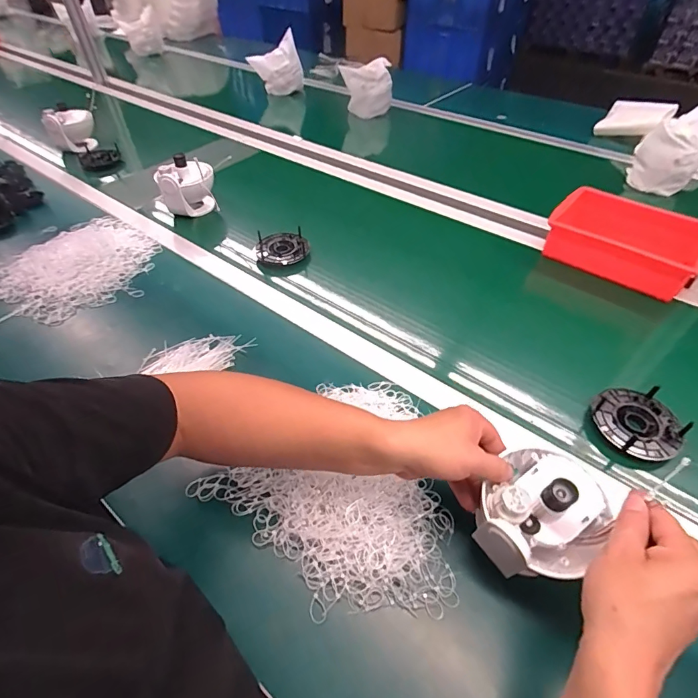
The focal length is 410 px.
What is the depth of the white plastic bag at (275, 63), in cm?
145.6
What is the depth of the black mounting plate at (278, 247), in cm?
80.6
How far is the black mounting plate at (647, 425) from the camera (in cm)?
51.8
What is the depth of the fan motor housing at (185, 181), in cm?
89.0
